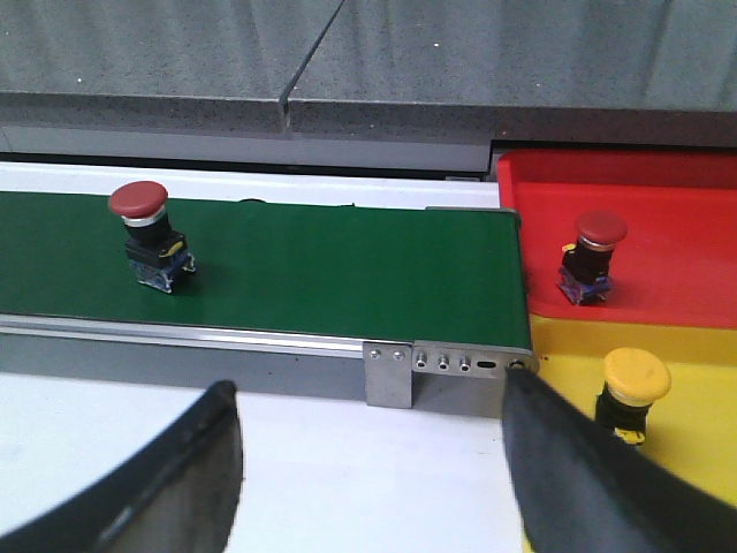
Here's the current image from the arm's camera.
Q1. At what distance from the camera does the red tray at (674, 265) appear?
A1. Approximately 51 cm.

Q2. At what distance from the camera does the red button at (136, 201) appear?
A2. Approximately 38 cm.

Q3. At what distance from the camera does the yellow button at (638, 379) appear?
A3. Approximately 33 cm.

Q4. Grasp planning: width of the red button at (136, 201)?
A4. Approximately 4 cm.

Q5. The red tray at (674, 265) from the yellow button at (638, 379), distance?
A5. Approximately 22 cm.

